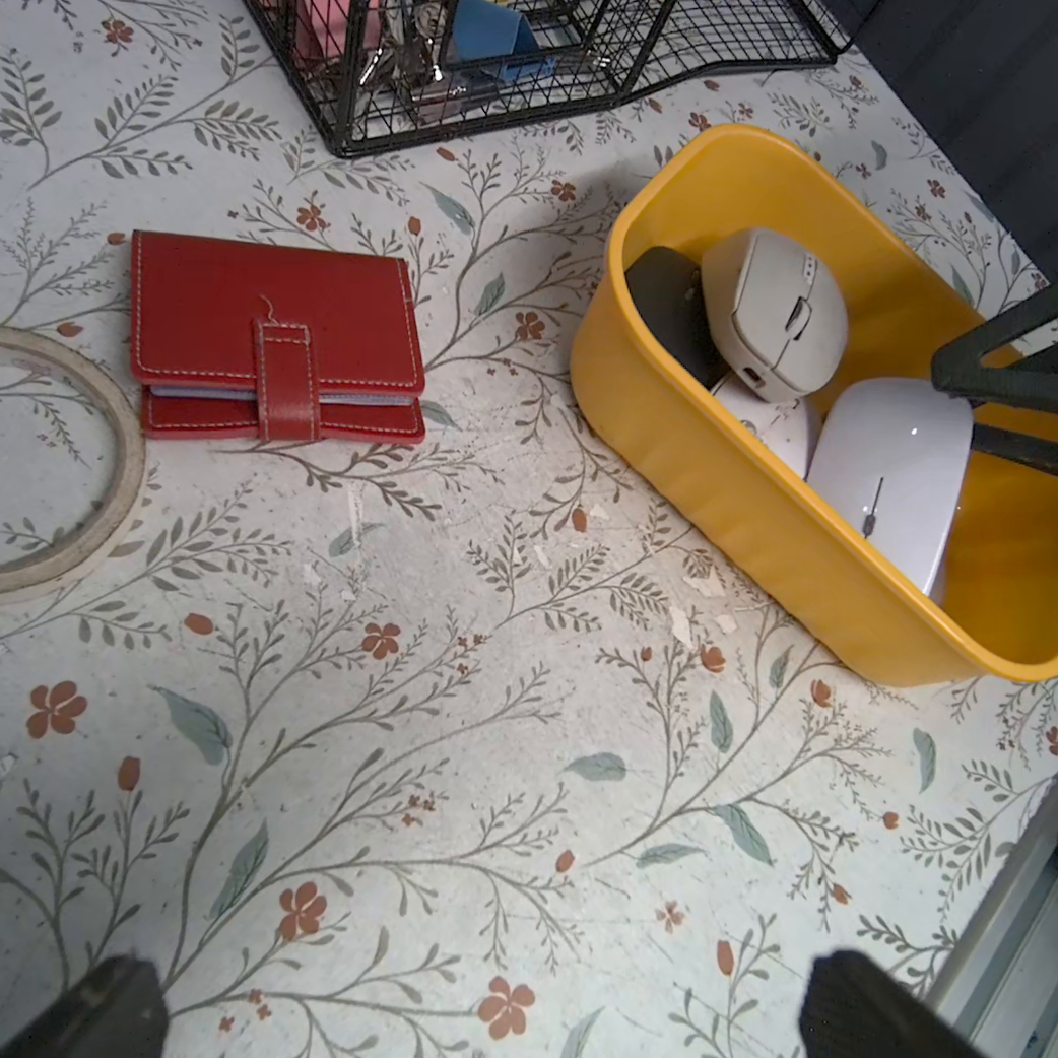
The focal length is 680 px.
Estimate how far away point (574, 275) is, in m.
0.34
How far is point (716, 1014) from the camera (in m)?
0.24
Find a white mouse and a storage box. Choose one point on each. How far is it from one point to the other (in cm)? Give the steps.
White mouse: at (776, 311), depth ≈ 28.0 cm
Storage box: at (1006, 623), depth ≈ 29.6 cm
Offset in the image plane ≈ 16.1 cm
Depth offset = 29.6 − 28.0 = 1.6 cm
Total distance = √(offset in the image plane² + depth offset²) = √(16.1² + 1.6²) = 16.2 cm
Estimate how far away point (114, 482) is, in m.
0.23
